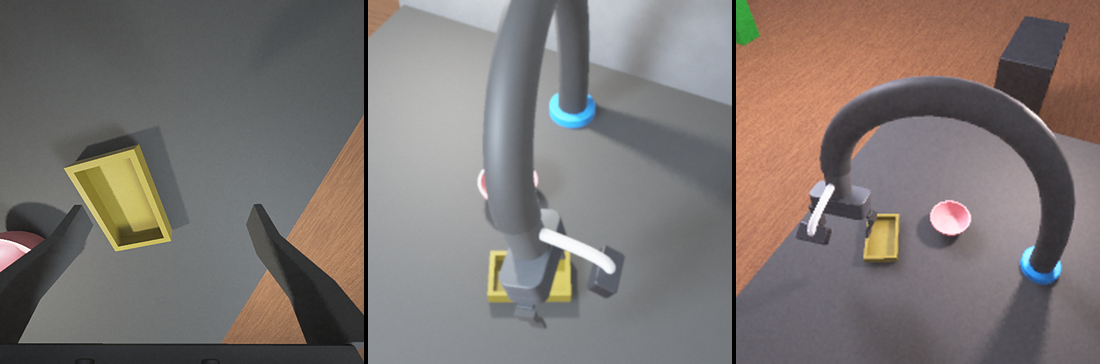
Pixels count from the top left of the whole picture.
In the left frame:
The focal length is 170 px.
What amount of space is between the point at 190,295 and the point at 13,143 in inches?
13.72

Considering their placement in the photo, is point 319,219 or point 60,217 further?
point 319,219

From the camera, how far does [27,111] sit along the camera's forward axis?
17.5 cm

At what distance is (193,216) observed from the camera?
0.755ft

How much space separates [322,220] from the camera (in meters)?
1.310

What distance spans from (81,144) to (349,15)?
27.0cm

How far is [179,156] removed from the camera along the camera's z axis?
193 millimetres

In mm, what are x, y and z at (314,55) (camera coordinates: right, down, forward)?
(116, -111, 149)

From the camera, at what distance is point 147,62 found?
0.505 ft

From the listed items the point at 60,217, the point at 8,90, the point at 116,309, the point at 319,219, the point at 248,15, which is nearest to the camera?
the point at 248,15

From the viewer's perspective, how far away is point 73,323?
368 millimetres

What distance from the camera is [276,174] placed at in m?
0.200

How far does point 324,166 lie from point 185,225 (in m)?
0.182

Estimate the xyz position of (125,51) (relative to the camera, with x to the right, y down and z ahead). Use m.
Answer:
(-0.050, -0.116, 0.151)

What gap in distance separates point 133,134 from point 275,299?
2.301 m

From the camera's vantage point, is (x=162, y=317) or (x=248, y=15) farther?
(x=162, y=317)

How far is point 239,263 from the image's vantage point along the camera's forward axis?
0.887 ft
